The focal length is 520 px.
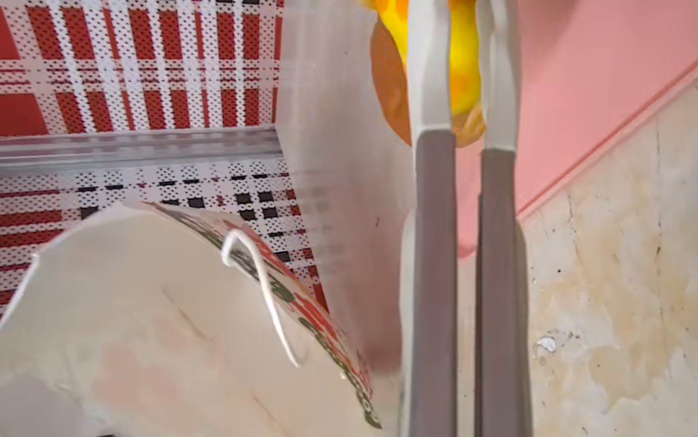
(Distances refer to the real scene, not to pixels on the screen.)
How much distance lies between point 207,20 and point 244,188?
233 mm

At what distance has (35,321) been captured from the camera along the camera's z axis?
1.133ft

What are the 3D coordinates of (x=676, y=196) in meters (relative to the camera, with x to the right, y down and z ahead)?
(0.125, -0.009, 0.179)

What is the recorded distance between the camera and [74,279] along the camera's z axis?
13.43 inches

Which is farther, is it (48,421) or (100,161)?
(100,161)

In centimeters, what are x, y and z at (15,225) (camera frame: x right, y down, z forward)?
(-42.7, 1.7, 79.5)

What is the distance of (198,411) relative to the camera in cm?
35.8

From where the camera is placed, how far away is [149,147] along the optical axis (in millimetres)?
877

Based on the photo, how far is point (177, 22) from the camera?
772 mm

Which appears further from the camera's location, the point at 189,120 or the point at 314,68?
the point at 189,120

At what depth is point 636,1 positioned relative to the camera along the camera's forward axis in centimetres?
18.9

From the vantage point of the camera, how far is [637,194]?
7.75 inches

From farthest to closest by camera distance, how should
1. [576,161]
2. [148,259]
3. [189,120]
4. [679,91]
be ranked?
[189,120], [148,259], [576,161], [679,91]

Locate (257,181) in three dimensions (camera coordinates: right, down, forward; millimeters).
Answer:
(-137, -50, 906)

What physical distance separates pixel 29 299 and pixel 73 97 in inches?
21.23

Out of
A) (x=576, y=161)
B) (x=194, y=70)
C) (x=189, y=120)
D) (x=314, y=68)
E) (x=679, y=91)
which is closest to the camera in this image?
(x=679, y=91)

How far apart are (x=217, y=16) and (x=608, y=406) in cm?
70.8

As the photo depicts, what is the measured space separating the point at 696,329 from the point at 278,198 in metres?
0.763

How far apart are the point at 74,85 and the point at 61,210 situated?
160mm

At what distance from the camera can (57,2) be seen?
0.718m

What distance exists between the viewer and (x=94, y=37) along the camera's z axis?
758 millimetres

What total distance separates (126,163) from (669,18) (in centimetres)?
81.9

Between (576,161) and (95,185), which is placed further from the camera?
(95,185)
